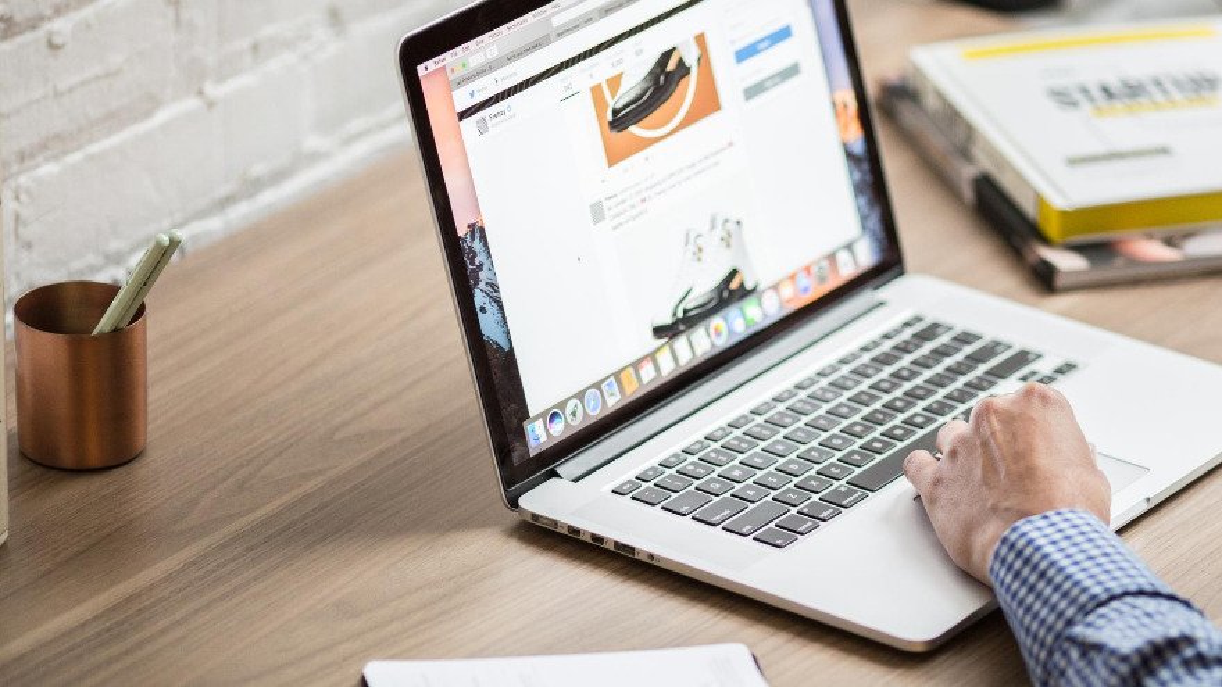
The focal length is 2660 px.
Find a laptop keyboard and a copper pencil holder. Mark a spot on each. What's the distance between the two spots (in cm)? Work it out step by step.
Laptop keyboard: at (833, 433), depth ~ 132.3 cm
Copper pencil holder: at (78, 379), depth ~ 128.2 cm
Offset in the image plane ~ 36.5 cm
Depth offset = 132.3 - 128.2 = 4.1 cm
Distance = sqrt(offset in the image plane**2 + depth offset**2) = sqrt(36.5**2 + 4.1**2) = 36.7 cm
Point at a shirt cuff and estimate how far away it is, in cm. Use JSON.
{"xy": [1064, 573], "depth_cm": 115.6}
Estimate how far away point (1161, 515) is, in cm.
127.8
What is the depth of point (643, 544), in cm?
123.7
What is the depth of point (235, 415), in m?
1.375
